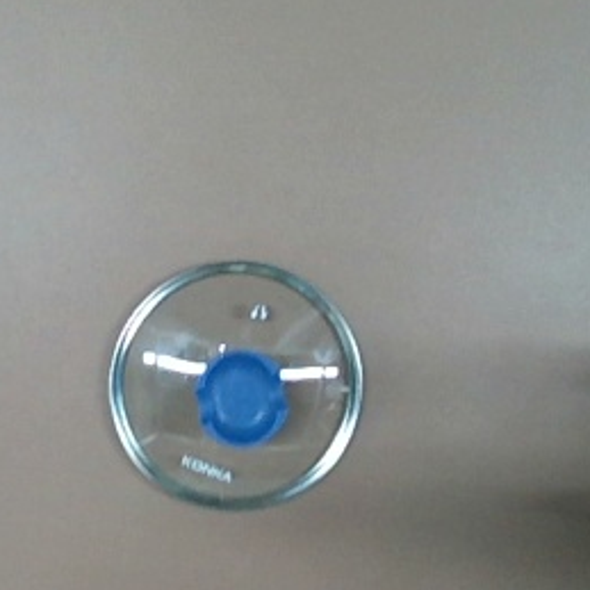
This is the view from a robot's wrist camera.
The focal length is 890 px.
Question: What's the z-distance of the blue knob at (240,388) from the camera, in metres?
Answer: 0.558 m

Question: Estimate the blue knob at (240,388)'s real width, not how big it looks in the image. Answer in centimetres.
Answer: 5.6 cm

